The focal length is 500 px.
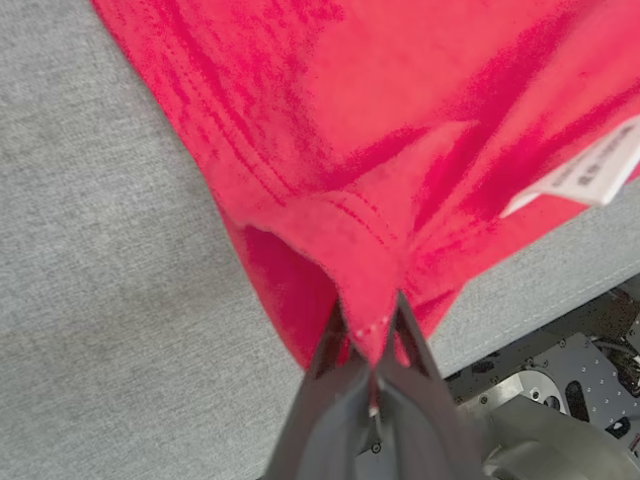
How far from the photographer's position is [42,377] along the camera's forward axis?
0.163 m

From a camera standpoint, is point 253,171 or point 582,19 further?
point 582,19

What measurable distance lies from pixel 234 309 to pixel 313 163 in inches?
2.35

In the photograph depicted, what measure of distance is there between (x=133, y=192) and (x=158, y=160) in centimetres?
1.3

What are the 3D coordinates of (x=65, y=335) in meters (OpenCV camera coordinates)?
(-0.079, 0.030, 0.163)

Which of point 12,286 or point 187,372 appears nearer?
point 12,286

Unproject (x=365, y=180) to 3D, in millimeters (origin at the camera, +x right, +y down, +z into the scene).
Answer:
(15, -19, 162)

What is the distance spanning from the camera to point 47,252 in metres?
0.159

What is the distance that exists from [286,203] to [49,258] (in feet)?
0.239

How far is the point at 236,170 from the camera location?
165 mm

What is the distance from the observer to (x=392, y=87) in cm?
17.2

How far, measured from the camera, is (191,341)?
17.9cm

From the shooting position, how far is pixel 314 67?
16.6cm

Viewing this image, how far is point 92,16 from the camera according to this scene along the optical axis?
157mm

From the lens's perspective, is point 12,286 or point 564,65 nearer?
point 12,286

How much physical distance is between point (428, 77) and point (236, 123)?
6.9 centimetres

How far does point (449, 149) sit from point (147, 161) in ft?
0.328

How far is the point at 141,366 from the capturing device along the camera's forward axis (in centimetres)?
17.4

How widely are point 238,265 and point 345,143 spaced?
0.187 ft

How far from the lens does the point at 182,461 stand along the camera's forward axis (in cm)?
18.4

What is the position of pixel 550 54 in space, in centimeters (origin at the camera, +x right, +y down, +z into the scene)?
(8.9, -7.2, 18.4)
